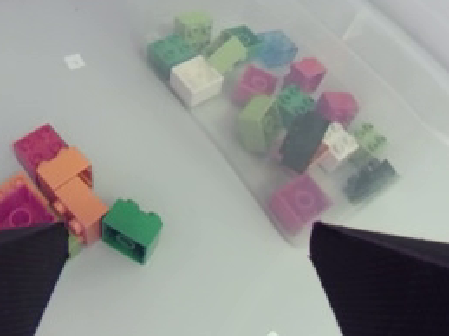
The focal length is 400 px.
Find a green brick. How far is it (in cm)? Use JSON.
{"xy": [130, 226], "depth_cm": 22.3}
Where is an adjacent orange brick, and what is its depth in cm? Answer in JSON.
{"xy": [68, 167], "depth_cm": 23.9}
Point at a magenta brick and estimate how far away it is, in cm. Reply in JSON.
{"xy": [338, 108], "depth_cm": 17.9}
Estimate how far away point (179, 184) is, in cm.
28.4
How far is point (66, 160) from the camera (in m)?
0.242
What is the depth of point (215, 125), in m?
0.298
